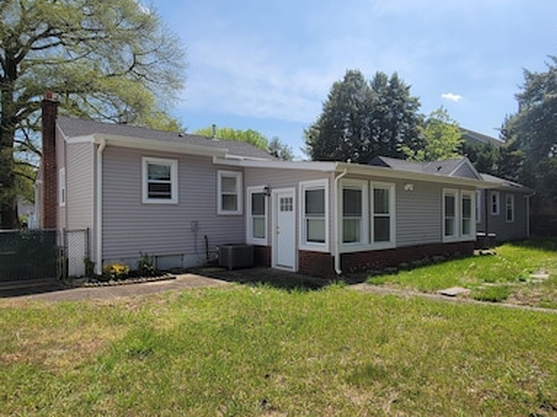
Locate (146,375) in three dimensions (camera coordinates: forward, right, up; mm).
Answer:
(3834, -1191, -1508)

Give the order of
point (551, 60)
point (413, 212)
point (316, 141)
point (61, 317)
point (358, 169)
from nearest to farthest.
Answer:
point (61, 317) < point (358, 169) < point (413, 212) < point (551, 60) < point (316, 141)

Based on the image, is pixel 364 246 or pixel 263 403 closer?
pixel 263 403

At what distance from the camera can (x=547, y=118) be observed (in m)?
19.5

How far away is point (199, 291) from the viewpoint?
790 cm

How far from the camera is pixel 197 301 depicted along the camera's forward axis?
22.9ft

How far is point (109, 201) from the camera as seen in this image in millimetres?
9802

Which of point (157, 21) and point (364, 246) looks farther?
point (157, 21)

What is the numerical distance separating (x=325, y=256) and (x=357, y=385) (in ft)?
19.2

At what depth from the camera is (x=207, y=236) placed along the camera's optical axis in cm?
1133

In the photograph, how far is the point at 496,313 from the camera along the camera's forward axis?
5870 millimetres

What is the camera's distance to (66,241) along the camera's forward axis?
9.90 metres

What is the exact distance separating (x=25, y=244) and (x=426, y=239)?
10189mm

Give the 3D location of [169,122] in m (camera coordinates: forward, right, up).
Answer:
(24.12, -6.18, 4.86)

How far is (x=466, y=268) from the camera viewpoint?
34.2 feet

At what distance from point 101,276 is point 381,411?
7844 mm

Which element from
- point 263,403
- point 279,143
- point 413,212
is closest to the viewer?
point 263,403

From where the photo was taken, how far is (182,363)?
410 centimetres

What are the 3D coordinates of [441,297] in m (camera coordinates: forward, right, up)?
(7.24, 2.82, -1.53)

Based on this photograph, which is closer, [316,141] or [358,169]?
[358,169]

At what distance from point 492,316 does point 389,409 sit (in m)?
3.26

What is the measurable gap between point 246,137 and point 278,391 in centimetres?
4394

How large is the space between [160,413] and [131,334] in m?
2.09
